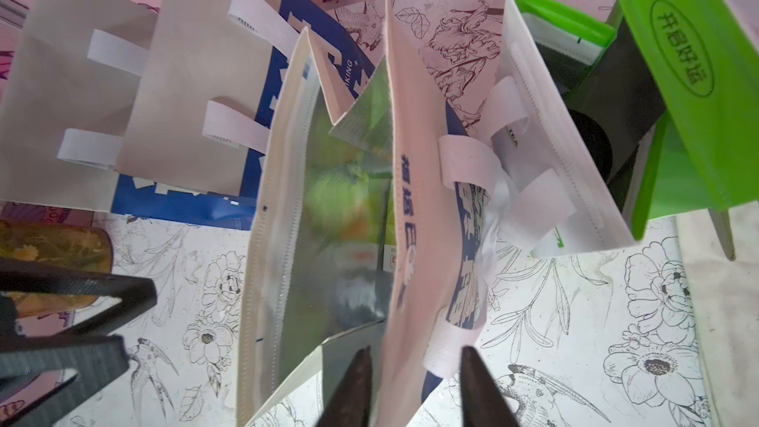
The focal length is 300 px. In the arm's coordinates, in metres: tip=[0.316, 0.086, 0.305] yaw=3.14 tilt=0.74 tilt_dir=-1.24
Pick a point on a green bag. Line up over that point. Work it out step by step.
Green bag: at (714, 97)
Spot straight below the gripper: (484, 296)
Offset right in the image ≈ 0.104 m
Offset up in the image ≈ 0.085 m
Image right, in the arm's axes = (cos(yaw), sin(yaw)) = (cos(3.14), sin(3.14)) = (-1.000, 0.002)
Image up, in the arm's axes = (-sin(yaw), cos(yaw)) = (-0.002, -1.000)
Move = offset right * image right + offset up * image up = 0.104 * (-1.000, 0.002) + 0.085 * (-0.002, -1.000) = (-0.104, -0.085) m
Goal = tip + move = (0.316, 0.086) + (-0.104, -0.085) = (0.212, 0.001) m
Distance to move = sqrt((-0.104)^2 + (-0.085)^2) = 0.134 m
Lined up to begin with (within 0.02 m)? 0.134 >= 0.02, so no
